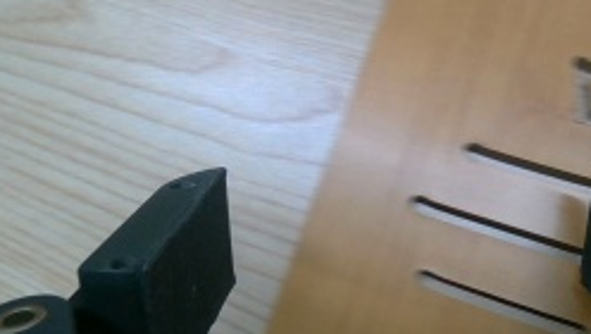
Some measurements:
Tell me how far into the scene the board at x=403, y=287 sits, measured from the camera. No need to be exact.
4 in

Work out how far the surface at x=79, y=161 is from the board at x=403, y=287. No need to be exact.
4 in

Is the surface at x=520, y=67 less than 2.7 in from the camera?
no

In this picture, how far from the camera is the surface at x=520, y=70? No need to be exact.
5 in

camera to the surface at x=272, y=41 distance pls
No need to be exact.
5 in

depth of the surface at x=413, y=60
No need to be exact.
5 in

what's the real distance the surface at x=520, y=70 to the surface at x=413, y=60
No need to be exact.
1 in

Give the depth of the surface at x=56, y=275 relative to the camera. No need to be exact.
5 in

